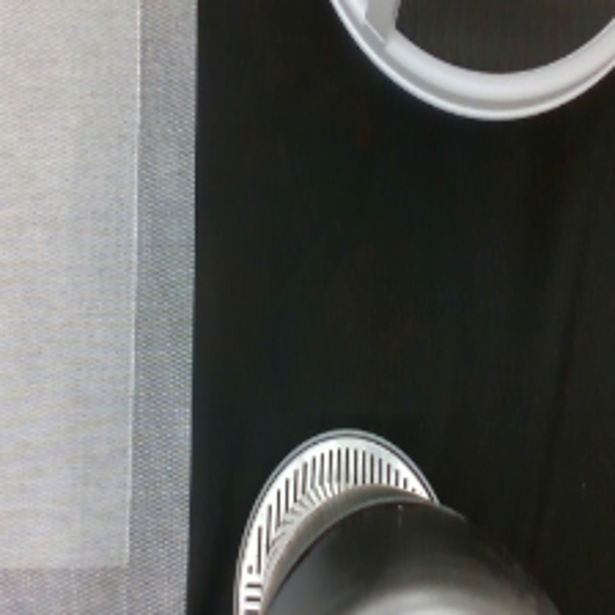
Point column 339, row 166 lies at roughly 498 millimeters from the camera.
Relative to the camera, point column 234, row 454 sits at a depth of 478 millimeters.
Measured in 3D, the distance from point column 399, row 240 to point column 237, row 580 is 196 millimeters.
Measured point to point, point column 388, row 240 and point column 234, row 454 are 152 millimeters apart.
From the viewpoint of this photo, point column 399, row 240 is 494 millimeters away.
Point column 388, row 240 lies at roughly 494 millimeters from the camera.
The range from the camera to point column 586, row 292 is 492 millimeters.
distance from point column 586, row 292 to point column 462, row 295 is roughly 89 millimeters
